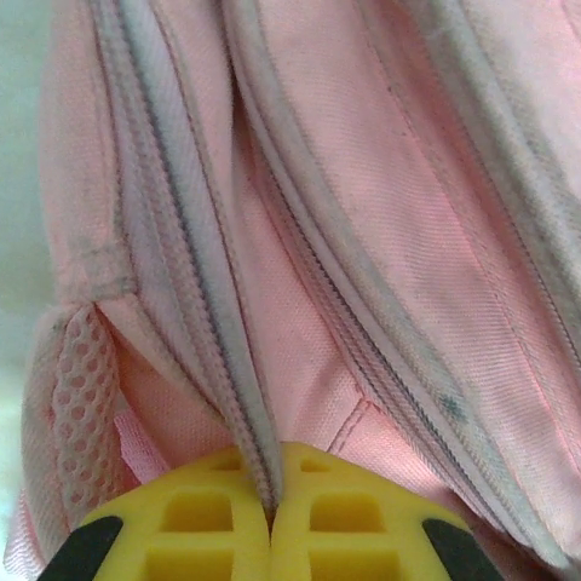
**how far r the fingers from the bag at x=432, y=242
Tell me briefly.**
The bag at x=432, y=242 is located 5.6 centimetres from the end effector's fingertips.

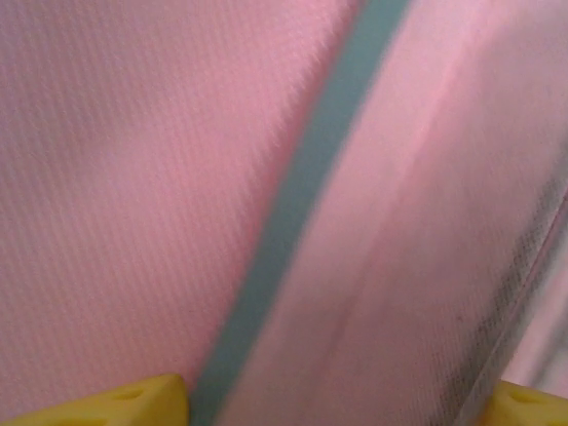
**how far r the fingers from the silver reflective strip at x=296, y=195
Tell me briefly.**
The silver reflective strip at x=296, y=195 is located 4.7 centimetres from the end effector's fingertips.

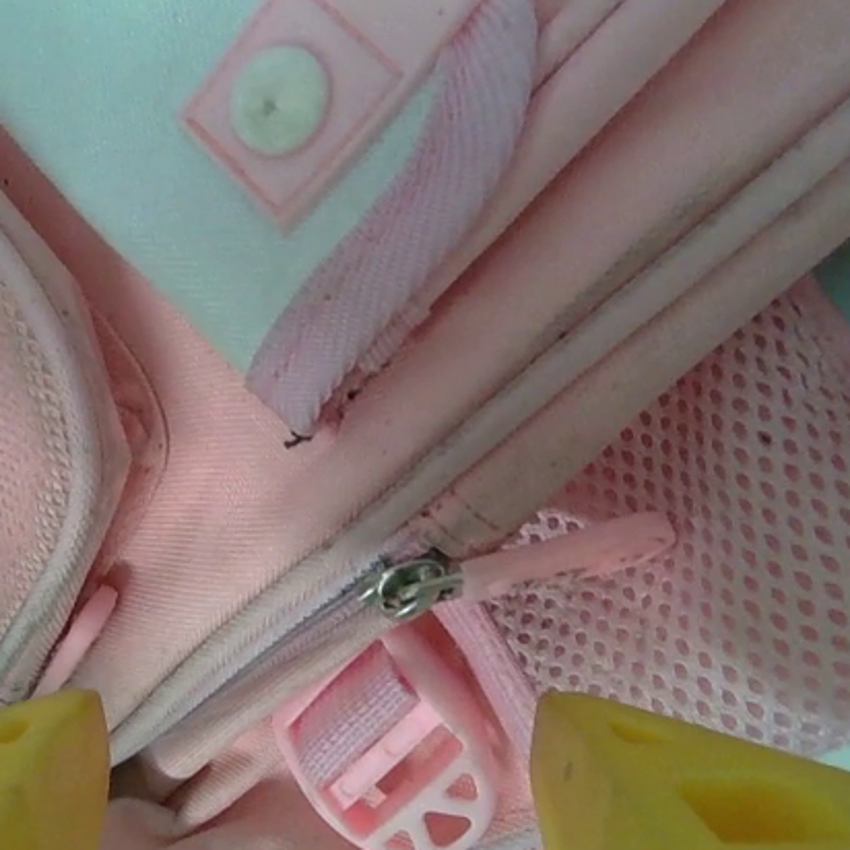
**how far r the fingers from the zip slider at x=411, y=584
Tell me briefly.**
The zip slider at x=411, y=584 is located 2.7 centimetres from the end effector's fingertips.

